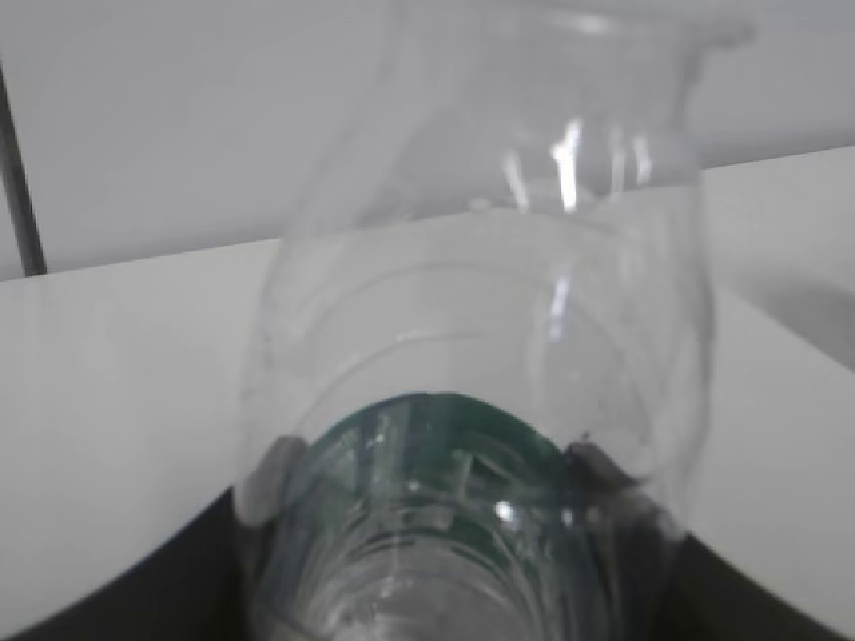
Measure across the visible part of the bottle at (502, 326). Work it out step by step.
Actual size ≈ 20.0 cm
Edges: (262, 307), (711, 344)
Size in pixels = sqrt((711 - 262)^2 + (344 - 307)^2) = 451 px
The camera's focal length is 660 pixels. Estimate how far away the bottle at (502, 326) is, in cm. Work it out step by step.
Distance = focal length * actual size / size in pixels = 660 * 20.0 / 451 = 29.3 cm
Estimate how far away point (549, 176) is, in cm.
42.5
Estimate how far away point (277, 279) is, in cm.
30.2
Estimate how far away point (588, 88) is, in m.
0.412
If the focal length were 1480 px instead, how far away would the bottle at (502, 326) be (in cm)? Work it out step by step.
Distance = focal length * actual size / size in pixels = 1480 * 20.0 / 451 = 65.6 cm
